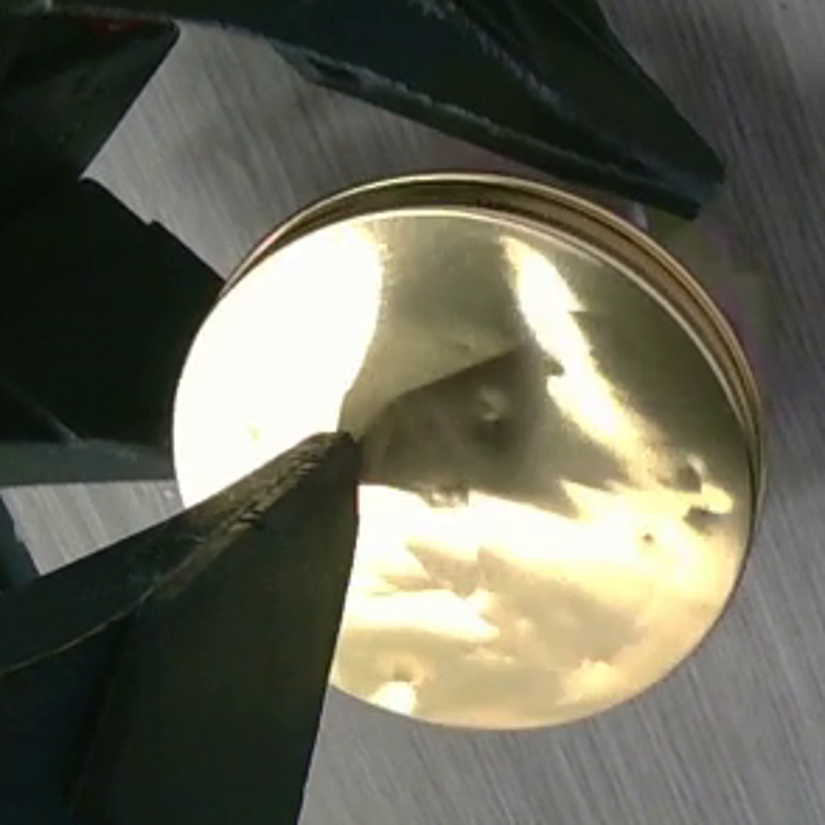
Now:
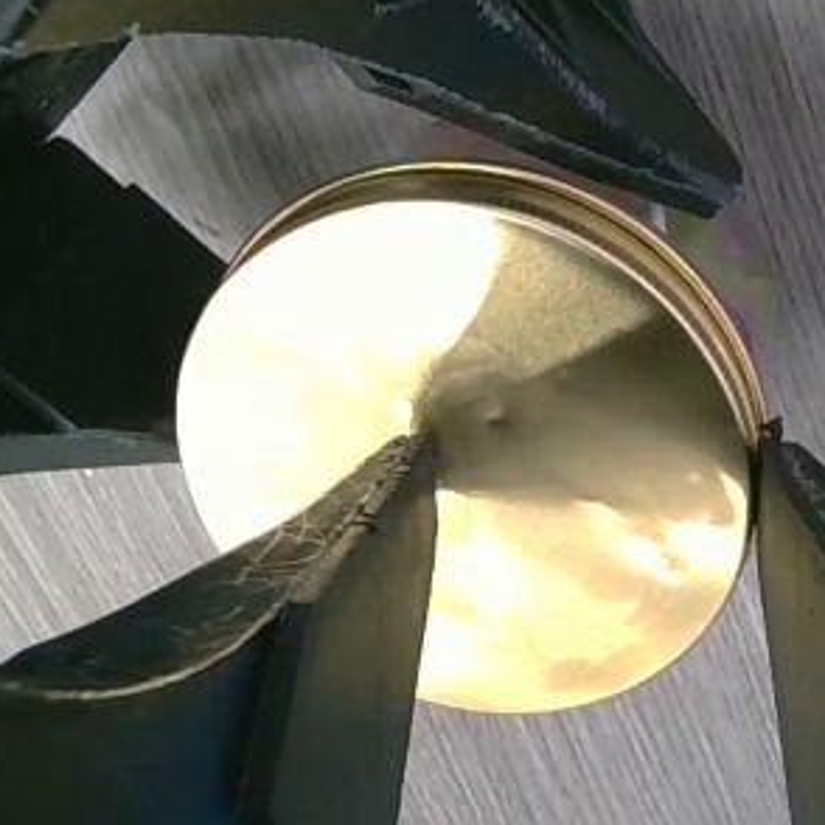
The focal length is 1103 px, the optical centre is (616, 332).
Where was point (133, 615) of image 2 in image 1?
on the gripper
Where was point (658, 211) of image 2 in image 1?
moved
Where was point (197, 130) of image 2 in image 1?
[264, 176]
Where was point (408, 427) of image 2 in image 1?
moved
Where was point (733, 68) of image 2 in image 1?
[752, 116]
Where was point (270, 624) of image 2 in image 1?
on the gripper
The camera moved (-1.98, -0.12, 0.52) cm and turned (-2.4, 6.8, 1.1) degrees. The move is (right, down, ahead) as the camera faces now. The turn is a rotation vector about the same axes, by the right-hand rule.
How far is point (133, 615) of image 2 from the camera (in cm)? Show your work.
In image 1: it moves with the camera, so can't triangulate
Depth by eye ≈ 8.5 cm
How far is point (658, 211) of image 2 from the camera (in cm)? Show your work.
In image 1: it moved, so can't triangulate
Depth by eye ≈ 16.4 cm
